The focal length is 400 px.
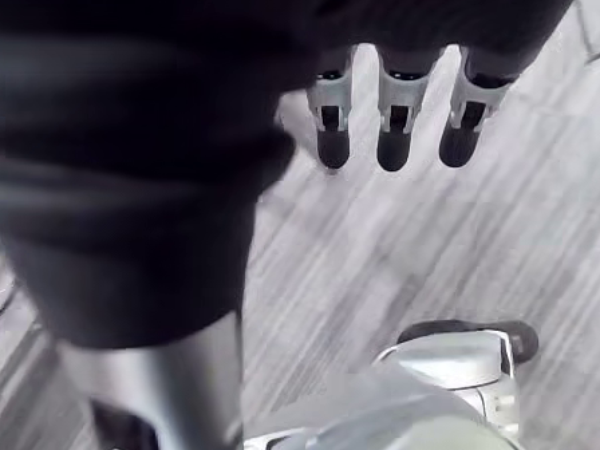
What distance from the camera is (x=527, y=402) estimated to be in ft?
1.630

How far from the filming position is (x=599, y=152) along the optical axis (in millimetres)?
547

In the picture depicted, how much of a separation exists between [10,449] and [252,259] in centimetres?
60.1

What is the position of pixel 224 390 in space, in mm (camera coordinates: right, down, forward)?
(-15, 33, 80)

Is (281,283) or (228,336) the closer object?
(228,336)

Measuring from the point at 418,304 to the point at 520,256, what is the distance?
0.161m

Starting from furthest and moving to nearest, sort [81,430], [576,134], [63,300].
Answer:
[81,430] → [576,134] → [63,300]

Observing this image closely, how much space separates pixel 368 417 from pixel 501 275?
17.36 inches

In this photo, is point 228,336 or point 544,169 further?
point 544,169

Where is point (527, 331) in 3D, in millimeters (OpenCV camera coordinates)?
(304, 143, 511)

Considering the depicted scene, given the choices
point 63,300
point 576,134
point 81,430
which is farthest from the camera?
point 81,430

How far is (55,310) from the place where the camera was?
0.068 metres

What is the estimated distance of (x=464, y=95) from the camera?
13.9 centimetres

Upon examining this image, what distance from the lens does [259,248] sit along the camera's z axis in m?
0.736

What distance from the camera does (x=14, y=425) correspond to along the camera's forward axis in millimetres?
821

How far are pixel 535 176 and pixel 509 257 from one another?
130 mm

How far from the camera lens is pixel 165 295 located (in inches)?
2.63

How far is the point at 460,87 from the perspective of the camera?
13.8cm

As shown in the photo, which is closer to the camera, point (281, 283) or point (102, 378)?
point (102, 378)

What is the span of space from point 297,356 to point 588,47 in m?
0.668

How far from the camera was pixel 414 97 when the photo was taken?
173 mm

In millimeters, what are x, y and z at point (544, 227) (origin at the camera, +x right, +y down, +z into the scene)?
(347, 3, 546)
